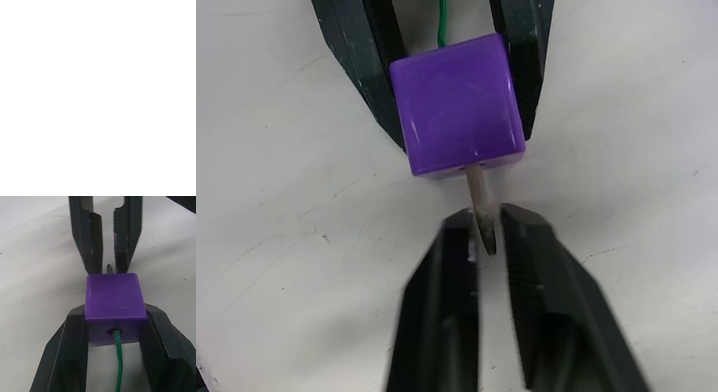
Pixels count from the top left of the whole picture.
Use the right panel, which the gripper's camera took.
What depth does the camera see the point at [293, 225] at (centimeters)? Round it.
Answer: Approximately 11cm.
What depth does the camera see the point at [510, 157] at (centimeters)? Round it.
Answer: Approximately 8cm.
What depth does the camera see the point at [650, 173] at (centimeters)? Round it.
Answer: Approximately 10cm.
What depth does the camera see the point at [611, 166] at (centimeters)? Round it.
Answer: Approximately 10cm.
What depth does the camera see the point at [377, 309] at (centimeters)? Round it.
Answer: Approximately 11cm.
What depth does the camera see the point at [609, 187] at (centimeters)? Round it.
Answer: Approximately 10cm.
